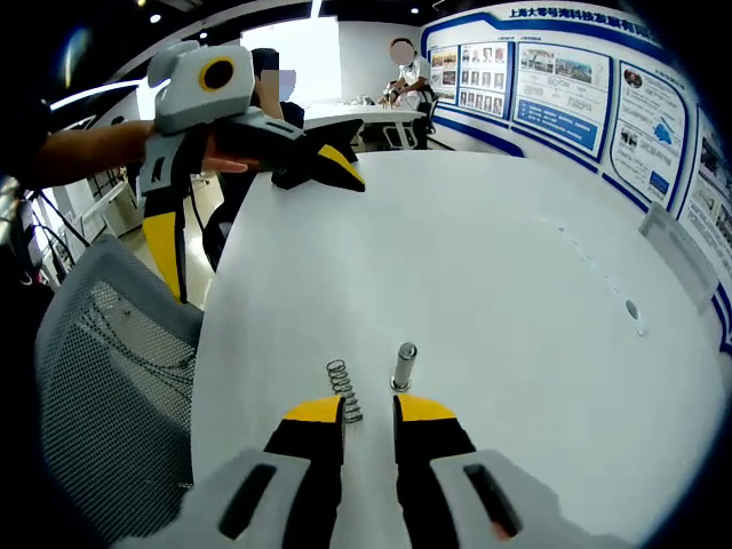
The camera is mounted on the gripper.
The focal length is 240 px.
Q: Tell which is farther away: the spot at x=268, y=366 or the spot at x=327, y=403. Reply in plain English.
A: The spot at x=268, y=366 lies farther out.
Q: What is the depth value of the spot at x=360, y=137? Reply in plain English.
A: Approximately 228.1 centimeters.
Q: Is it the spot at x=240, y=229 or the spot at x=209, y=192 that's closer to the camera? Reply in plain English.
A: The spot at x=240, y=229, by the look of it.
